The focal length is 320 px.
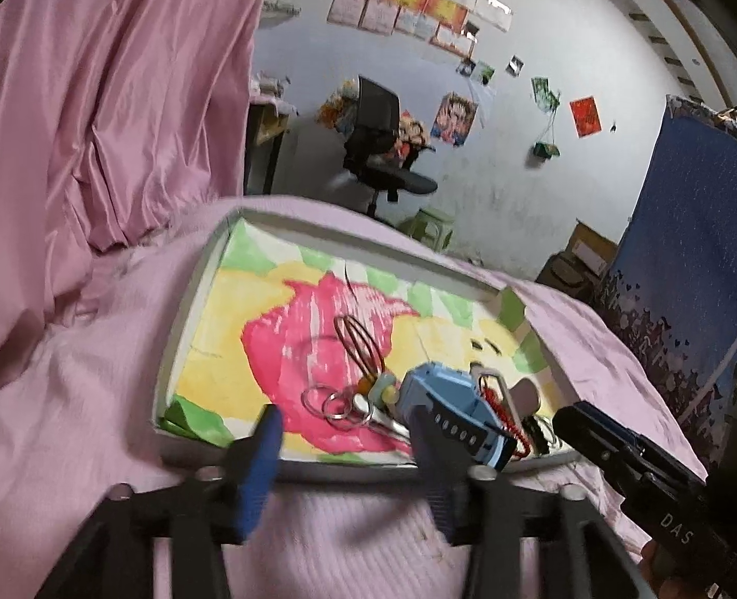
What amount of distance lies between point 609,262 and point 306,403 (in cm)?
165.4

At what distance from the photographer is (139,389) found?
13.6 centimetres

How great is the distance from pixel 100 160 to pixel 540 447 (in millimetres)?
791

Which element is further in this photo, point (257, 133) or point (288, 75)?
point (288, 75)

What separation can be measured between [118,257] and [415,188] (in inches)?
57.30

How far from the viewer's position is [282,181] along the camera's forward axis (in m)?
1.918

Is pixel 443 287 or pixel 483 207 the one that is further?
pixel 483 207

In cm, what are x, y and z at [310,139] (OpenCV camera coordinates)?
(-34.1, -101.4, 180.7)

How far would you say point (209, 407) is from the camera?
14.1cm

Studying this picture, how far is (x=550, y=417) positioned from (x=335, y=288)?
24.8cm

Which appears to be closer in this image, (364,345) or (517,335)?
(364,345)

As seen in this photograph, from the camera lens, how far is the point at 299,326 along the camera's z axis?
0.231 metres

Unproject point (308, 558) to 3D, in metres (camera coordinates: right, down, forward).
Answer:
(-0.023, 0.107, 0.099)

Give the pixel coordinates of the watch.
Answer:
[450,401]

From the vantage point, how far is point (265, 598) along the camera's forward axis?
0.075m

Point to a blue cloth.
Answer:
(698, 240)

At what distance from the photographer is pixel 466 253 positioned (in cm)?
242.1

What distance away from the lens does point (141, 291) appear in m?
0.201

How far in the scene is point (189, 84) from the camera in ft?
1.975
